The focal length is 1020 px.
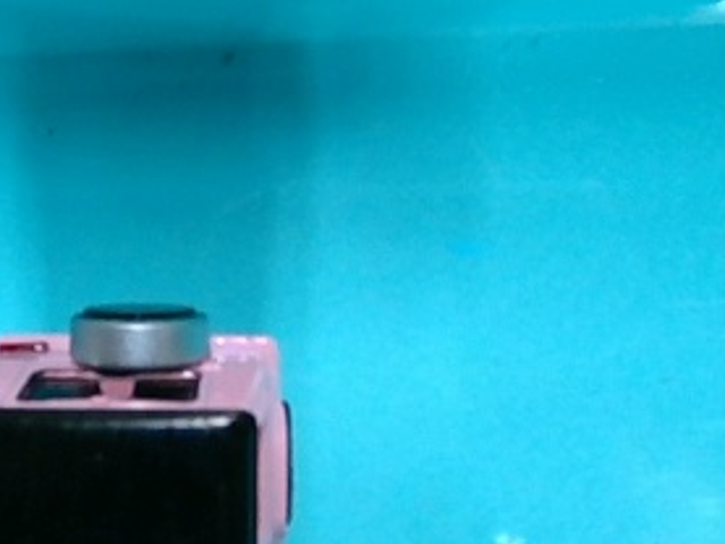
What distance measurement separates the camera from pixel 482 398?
0.22 meters

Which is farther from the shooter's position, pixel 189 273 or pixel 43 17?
pixel 189 273

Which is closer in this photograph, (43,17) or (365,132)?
(43,17)

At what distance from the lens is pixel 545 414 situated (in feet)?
0.72

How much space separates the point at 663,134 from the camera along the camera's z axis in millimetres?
216

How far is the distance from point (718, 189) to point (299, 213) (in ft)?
0.28

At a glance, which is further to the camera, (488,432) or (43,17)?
(488,432)

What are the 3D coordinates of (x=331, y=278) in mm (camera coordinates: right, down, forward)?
(-7, 1, 224)

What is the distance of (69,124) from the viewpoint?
228 millimetres

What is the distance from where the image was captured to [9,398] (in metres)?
0.13

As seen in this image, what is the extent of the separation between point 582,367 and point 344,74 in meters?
0.08

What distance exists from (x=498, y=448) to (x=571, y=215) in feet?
0.17

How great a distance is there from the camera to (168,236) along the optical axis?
8.94 inches

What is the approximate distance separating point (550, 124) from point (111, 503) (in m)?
0.13

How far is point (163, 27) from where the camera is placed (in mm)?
209

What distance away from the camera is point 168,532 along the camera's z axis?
0.13m

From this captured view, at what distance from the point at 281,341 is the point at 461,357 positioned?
3.9 centimetres

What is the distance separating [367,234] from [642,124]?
59 mm

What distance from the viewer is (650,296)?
217 millimetres

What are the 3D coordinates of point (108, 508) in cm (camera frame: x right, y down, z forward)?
(-3.4, 3.2, 13.2)

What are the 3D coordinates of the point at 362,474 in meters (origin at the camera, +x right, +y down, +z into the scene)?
(-0.001, 0.045, 0.226)
